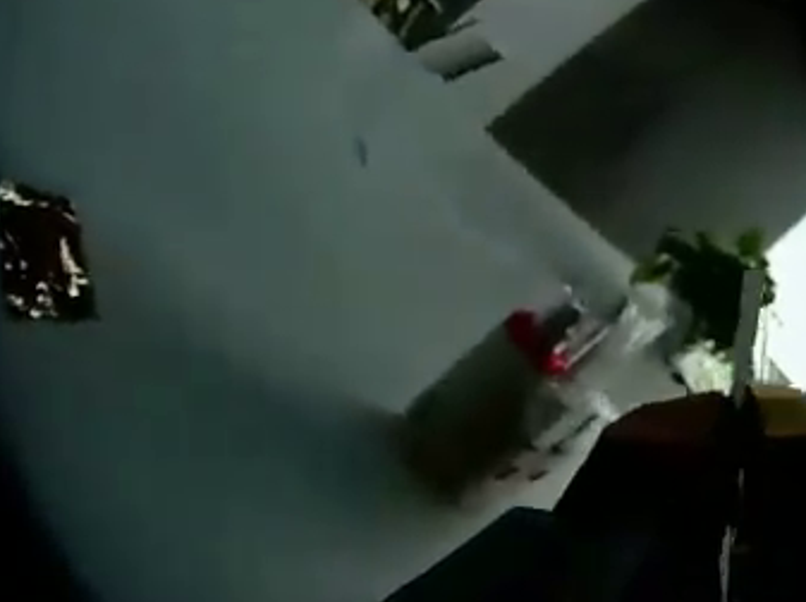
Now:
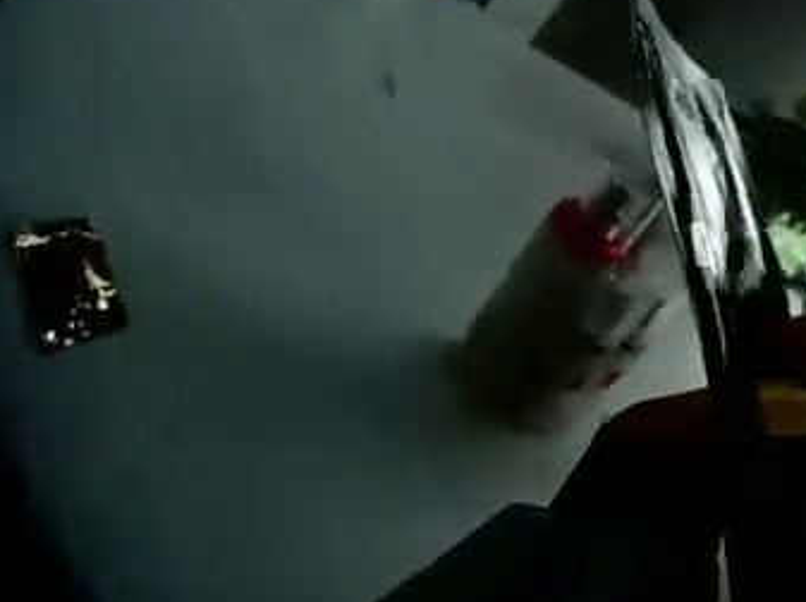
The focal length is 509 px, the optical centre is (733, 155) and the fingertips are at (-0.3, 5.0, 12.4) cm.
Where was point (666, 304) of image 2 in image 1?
[598, 418]
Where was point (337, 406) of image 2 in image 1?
[291, 451]
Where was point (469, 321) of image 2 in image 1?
[410, 401]
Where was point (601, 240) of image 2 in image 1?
[549, 352]
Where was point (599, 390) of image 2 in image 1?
[525, 482]
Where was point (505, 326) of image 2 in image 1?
[450, 412]
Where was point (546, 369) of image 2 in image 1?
[482, 456]
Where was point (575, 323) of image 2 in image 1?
[516, 420]
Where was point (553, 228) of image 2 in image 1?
[506, 335]
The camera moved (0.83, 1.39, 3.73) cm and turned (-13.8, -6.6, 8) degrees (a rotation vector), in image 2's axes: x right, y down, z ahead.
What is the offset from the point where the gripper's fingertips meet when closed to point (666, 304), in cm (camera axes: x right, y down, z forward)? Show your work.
Match in image 1: (598, 418)
Lens distortion: too large to triangulate
Depth by eye ~ 27.4 cm
Right of the camera ~ -3.8 cm
Down from the camera ~ 8.4 cm
From the fingertips = (right, down, depth) - fingertips = (-3.8, 8.4, 27.4) - (-0.3, 5.0, 12.4) = (-3.5, 3.4, 15.0) cm
Between the fingers? no
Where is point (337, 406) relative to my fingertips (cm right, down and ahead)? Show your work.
Match in image 1: (291, 451)
Lens distortion: too large to triangulate
Depth by eye ~ 16.1 cm
Right of the camera ~ -18.6 cm
Down from the camera ~ 11.8 cm
From the fingertips = (right, down, depth) - fingertips = (-18.6, 11.8, 16.1) - (-0.3, 5.0, 12.4) = (-18.3, 6.8, 3.7) cm
Between the fingers? no
